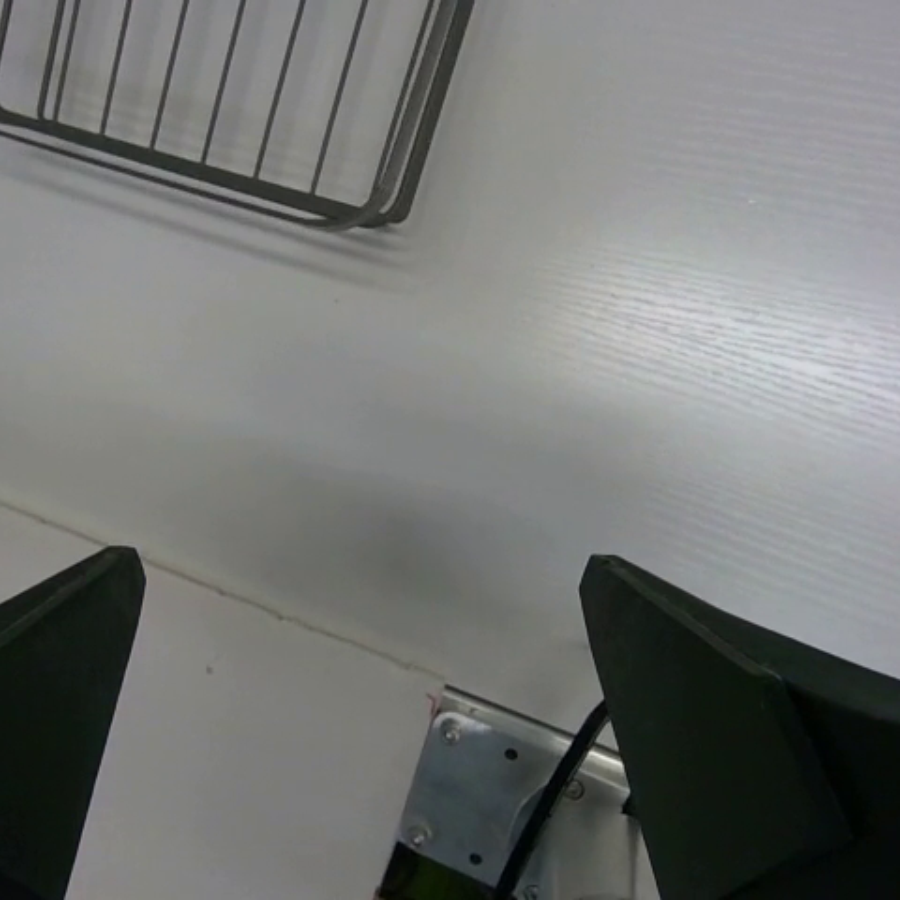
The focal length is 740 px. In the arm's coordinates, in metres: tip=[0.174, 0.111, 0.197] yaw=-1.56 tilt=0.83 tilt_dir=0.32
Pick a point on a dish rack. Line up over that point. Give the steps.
Dish rack: at (263, 107)
Spot straight below the gripper: (499, 470)
Offset right in the picture ~ -0.113 m
Offset up in the picture ~ 0.175 m
Picture right, in the arm's axes = (cos(yaw), sin(yaw)) = (cos(-1.56), sin(-1.56)) = (0.011, -1.000)
Picture up, in the arm's axes = (-sin(yaw), cos(yaw)) = (1.000, 0.011)
Move = offset right * picture right + offset up * picture up = -0.113 * (0.011, -1.000) + 0.175 * (1.000, 0.011) = (0.174, 0.115) m
Target = tip + move = (0.174, 0.111) + (0.174, 0.115) = (0.348, 0.226) m
Distance to move = sqrt(0.174**2 + 0.115**2) = 0.209 m
Already lined up (within 0.02 m)? 0.209 >= 0.02, so no
